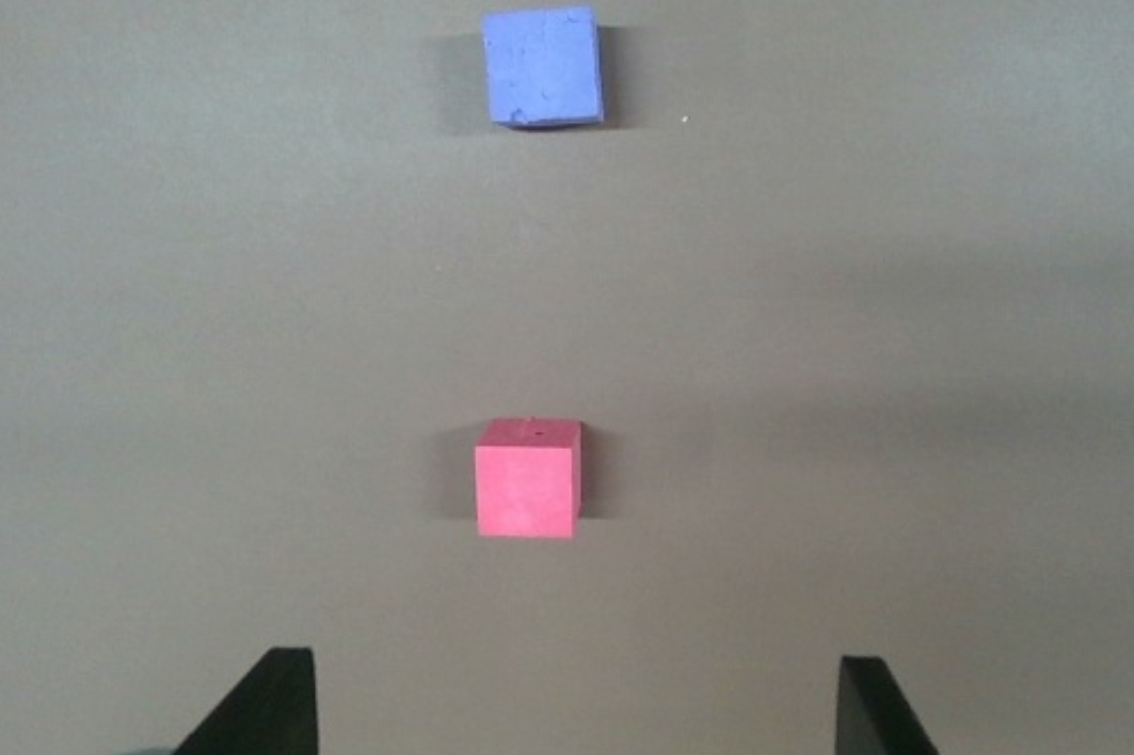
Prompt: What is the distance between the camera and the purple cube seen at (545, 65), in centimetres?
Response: It's roughly 49.0 centimetres from the lens.

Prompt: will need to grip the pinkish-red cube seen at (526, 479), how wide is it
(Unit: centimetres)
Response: Close to 6.5 centimetres.

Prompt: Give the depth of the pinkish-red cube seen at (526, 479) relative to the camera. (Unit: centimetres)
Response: The camera is 54.4 centimetres from the pinkish-red cube seen at (526, 479).

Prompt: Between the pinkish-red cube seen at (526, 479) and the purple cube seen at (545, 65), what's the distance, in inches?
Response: Estimated: 9.5 inches.

